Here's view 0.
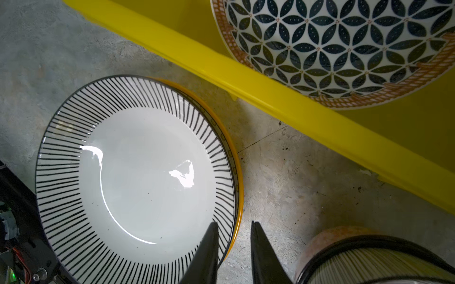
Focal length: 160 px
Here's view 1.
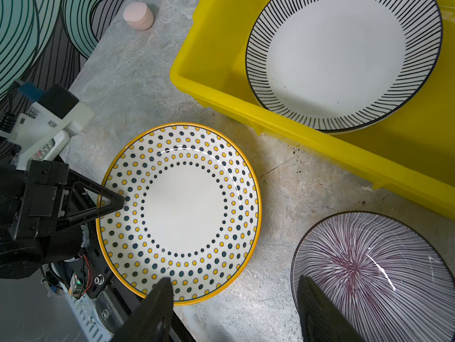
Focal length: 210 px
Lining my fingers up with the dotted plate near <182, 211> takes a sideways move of 2.7 inches to the left.
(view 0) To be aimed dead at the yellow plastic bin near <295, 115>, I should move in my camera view up.
